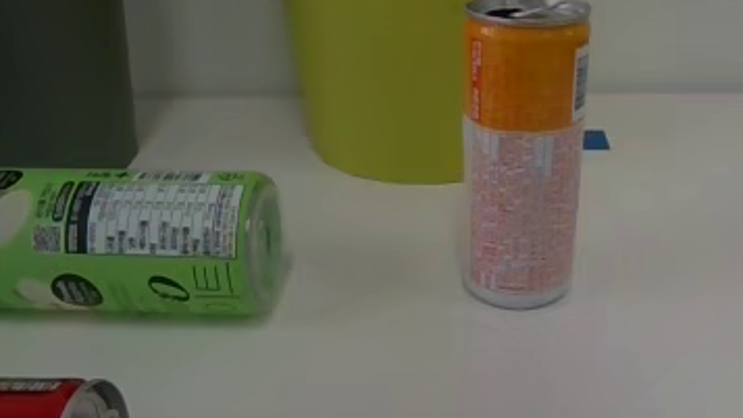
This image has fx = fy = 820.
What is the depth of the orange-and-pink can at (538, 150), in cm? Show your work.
Actual size ≈ 5.0 cm
Endpoints: (464, 149), (581, 151)
Size in the image = √((581 - 464)² + (151 - 149)²) = 117 px
Depth = focal length × actual size / size in the image = 820 × 5.0 / 117 = 35.0 cm
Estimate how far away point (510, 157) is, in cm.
34.2
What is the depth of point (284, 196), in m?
0.489
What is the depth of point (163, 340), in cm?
36.0
